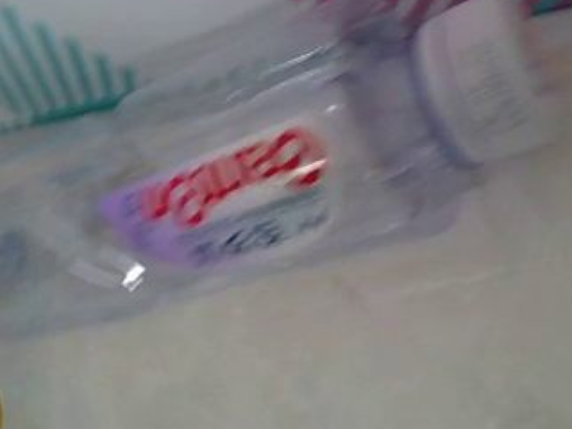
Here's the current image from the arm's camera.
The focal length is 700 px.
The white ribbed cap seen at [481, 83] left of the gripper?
no

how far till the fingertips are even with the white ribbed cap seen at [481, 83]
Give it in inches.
2 in

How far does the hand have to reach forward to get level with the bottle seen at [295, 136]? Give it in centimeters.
5 cm

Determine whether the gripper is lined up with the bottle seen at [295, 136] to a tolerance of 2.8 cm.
yes

